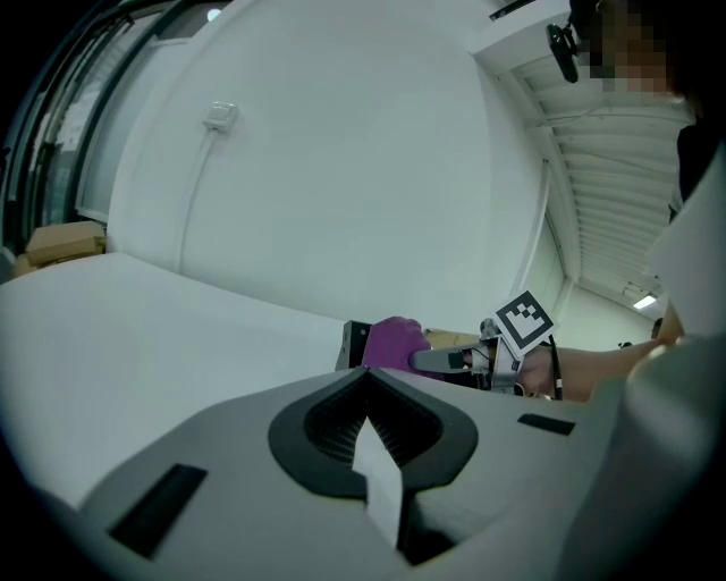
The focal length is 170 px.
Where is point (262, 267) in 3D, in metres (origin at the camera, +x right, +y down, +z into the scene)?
(-0.322, -0.069, 0.492)

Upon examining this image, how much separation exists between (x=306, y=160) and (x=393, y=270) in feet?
1.609

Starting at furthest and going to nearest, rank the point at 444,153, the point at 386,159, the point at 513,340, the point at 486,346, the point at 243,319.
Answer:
the point at 444,153, the point at 386,159, the point at 243,319, the point at 486,346, the point at 513,340

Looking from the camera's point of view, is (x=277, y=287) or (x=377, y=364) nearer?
(x=377, y=364)

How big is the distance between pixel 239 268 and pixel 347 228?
1.217 ft

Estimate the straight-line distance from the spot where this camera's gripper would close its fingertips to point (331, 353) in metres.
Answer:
0.266

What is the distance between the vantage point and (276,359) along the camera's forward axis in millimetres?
269

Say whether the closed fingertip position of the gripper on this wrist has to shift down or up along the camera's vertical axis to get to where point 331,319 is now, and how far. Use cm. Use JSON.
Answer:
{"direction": "down", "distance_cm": 4.0}

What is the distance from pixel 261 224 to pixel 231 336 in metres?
0.344

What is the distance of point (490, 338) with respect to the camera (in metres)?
0.176

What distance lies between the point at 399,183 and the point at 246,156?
1.687ft

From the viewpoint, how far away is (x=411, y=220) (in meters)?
0.628

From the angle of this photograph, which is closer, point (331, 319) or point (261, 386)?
point (261, 386)

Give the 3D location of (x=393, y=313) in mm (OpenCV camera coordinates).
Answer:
(125, 109, 740)

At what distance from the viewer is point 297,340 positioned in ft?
1.128

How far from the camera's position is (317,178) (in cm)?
46.7

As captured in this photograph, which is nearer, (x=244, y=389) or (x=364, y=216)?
(x=244, y=389)

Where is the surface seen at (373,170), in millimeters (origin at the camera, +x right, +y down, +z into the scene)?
(31, -405, 517)

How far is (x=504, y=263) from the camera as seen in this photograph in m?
1.001

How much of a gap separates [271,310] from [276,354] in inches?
7.07

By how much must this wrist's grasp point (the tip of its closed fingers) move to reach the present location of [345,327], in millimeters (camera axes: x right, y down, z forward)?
(-39, 8, 157)

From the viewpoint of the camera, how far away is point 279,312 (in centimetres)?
42.9

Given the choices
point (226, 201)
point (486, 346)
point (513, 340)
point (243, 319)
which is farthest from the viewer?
point (226, 201)

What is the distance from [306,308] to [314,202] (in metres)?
0.354

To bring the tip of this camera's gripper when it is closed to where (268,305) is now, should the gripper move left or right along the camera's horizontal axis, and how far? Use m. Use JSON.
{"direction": "left", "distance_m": 0.274}

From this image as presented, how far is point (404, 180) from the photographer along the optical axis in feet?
1.858

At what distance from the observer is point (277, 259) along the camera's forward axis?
502 mm
